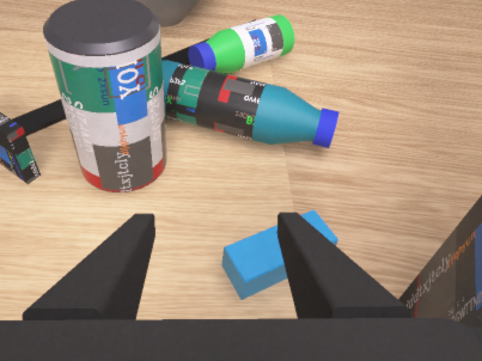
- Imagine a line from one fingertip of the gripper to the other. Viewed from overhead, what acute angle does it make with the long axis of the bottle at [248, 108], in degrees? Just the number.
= 19
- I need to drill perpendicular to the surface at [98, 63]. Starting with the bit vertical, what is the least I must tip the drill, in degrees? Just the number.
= 90
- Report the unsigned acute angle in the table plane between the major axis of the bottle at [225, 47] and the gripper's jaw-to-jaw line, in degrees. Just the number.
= 33
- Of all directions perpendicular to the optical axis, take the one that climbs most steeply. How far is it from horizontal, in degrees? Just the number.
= 41
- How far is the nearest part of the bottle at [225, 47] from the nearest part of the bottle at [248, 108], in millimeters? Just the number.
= 22
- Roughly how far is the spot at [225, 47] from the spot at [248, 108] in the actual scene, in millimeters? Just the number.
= 97
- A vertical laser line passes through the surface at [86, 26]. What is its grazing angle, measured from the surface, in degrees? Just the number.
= 90
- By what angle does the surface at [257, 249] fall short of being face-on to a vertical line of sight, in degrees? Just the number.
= 0
